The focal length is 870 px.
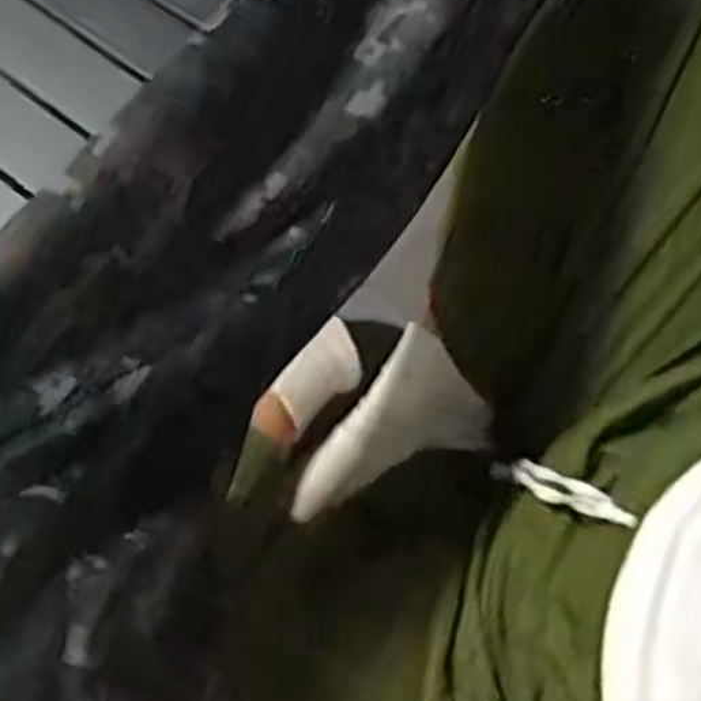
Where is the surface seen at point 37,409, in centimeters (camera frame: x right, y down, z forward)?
(-9.3, 1.6, 25.2)

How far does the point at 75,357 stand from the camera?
0.856 feet

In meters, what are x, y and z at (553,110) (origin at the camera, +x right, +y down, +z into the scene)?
(0.117, -0.144, 0.509)

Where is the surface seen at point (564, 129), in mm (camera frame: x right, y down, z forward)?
(124, -133, 513)

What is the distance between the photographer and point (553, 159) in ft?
1.719

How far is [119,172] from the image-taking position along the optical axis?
246 millimetres

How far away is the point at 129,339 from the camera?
270mm

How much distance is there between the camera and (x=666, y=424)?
48.1 centimetres

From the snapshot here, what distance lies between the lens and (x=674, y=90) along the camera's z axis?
48.8cm

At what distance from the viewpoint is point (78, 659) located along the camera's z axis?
0.715ft

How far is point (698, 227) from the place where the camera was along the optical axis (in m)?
0.520

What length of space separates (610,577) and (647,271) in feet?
0.642

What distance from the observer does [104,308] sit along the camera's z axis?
0.864 feet
